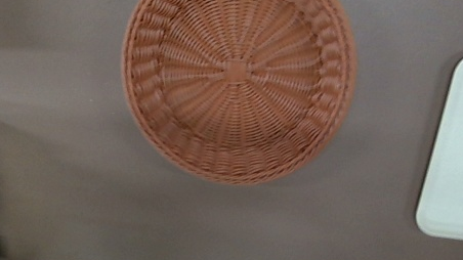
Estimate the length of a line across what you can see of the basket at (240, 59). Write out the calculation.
Actual size ~ 29.0 cm
Opposite edges: (123, 64), (355, 64)
Size in the image = 355 - 123 = 232 px
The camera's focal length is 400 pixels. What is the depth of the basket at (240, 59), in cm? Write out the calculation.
Distance = focal length * actual size / size in the image = 400 * 29.0 / 232 = 50.0 cm
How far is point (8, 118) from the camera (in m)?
0.60
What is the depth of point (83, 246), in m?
0.66
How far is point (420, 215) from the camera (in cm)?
58.1
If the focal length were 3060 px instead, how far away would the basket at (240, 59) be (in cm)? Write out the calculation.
Distance = focal length * actual size / size in the image = 3060 * 29.0 / 232 = 382.5 cm
